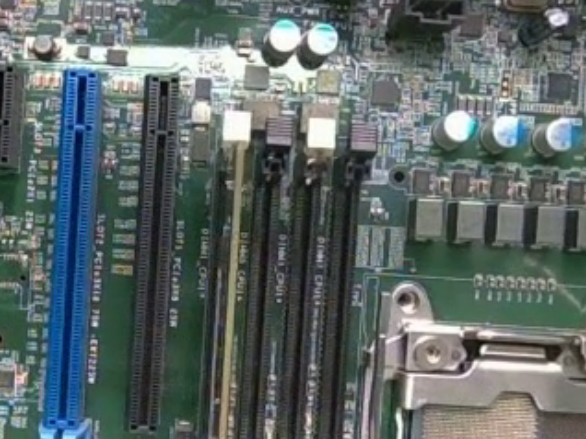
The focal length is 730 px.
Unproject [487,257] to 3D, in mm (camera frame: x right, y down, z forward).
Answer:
(51, 10, 202)

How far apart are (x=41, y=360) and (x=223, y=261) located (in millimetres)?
55

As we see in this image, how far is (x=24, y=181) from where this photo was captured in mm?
183

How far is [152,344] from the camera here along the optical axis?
182 mm

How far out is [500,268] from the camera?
20.3 cm

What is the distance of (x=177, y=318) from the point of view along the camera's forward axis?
0.617 feet

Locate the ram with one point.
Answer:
(223, 325)

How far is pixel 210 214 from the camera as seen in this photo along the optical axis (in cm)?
19.0

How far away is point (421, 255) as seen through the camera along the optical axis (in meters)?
0.199

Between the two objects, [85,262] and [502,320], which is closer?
[85,262]

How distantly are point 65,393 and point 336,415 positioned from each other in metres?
0.071

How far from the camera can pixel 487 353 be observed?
0.199 metres

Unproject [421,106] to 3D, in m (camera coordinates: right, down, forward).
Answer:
(0.033, -0.030, 0.201)

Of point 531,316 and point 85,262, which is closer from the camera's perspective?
point 85,262

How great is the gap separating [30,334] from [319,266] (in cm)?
7.8

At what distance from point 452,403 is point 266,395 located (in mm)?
48

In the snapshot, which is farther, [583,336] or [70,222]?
[583,336]

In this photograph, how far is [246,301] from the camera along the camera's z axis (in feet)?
0.622
